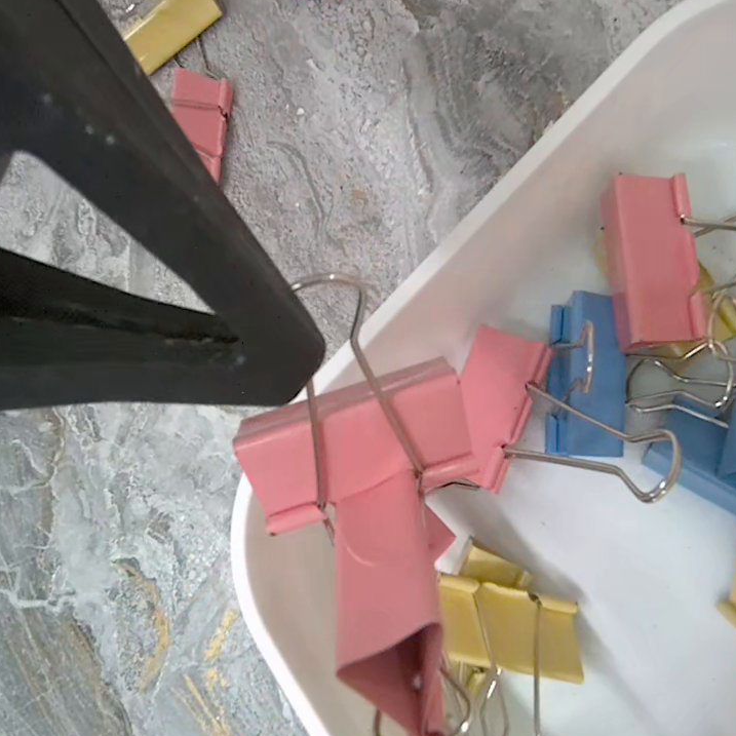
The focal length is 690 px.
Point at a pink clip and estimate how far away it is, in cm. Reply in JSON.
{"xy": [647, 205], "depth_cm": 21.9}
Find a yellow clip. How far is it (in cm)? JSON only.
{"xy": [182, 17], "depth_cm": 32.7}
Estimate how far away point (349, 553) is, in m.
0.13
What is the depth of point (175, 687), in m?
0.29
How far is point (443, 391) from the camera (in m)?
0.14
